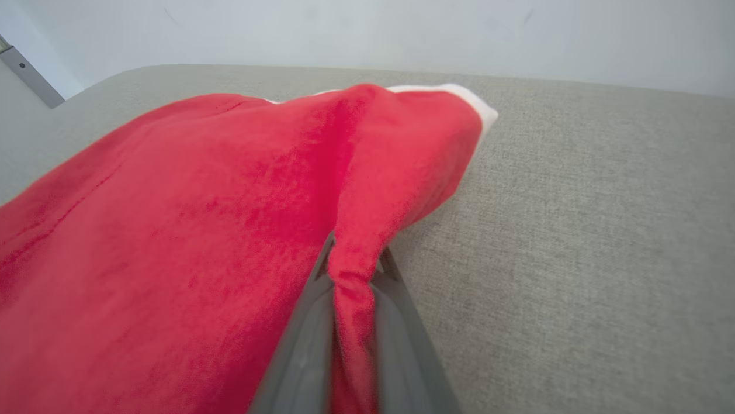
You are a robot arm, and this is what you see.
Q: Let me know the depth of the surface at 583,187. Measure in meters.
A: approx. 0.13 m
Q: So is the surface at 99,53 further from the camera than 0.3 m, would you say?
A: yes
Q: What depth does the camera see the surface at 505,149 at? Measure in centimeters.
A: approx. 16 cm
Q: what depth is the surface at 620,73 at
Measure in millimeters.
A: approx. 330 mm
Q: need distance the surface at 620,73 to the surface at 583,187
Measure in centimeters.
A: approx. 31 cm
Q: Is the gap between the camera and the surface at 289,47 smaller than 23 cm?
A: no
